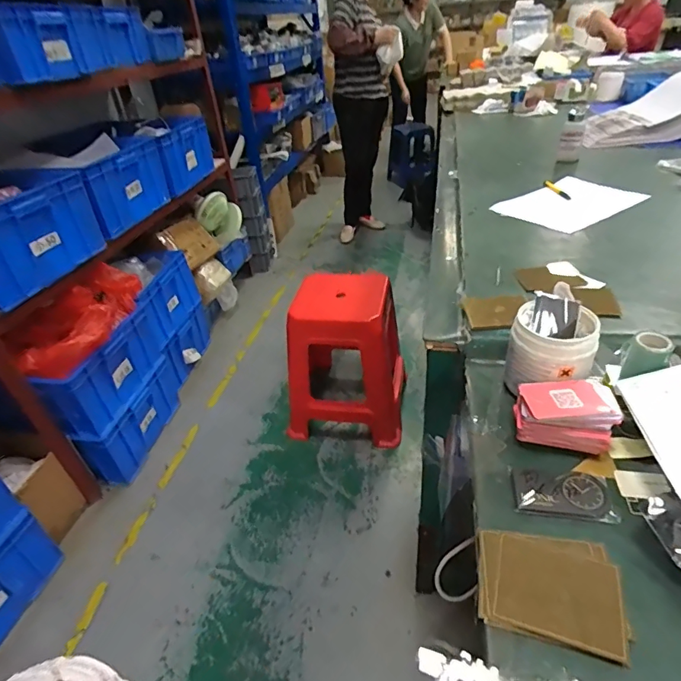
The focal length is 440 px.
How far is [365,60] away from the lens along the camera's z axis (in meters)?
2.27

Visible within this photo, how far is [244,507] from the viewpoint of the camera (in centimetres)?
133.0

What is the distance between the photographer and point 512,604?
0.37 meters

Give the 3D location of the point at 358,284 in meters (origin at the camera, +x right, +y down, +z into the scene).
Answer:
(0.057, -0.177, 1.400)

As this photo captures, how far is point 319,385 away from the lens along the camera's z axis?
1.66 m

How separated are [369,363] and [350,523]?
0.46 m

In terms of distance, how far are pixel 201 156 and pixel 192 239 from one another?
37.0 centimetres

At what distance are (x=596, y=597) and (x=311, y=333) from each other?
1050mm

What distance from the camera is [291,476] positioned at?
1.36m

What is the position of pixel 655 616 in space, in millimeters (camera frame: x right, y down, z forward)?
(255, 224, 359)

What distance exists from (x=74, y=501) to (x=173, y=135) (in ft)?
4.34

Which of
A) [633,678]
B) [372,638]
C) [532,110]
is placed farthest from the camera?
[532,110]

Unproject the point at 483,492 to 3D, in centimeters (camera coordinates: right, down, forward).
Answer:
(14.8, 15.8, 45.9)

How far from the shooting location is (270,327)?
2.15 meters

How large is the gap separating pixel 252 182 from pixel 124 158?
3.272 ft

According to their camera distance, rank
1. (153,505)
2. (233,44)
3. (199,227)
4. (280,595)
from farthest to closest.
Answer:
(233,44) > (199,227) > (153,505) > (280,595)

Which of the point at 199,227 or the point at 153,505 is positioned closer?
the point at 153,505

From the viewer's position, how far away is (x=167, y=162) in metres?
1.69

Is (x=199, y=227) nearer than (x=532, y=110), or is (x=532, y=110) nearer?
(x=532, y=110)

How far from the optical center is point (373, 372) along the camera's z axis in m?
1.35

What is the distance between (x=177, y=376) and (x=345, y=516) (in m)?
0.91

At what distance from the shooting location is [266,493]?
134.1 cm

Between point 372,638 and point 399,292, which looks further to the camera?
point 399,292
